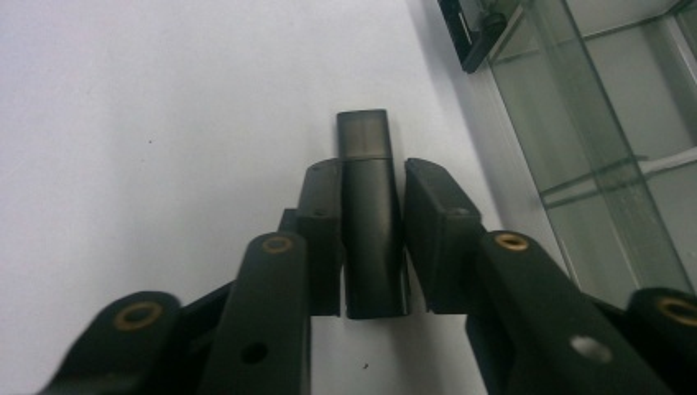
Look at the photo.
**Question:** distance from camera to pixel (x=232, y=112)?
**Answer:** 11.7 cm

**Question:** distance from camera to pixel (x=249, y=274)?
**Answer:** 6.4 cm

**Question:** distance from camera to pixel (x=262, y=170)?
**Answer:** 11.4 cm

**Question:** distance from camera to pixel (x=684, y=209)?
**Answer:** 10.6 cm

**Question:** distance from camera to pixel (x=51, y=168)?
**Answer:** 11.6 cm

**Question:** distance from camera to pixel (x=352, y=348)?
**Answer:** 10.4 cm

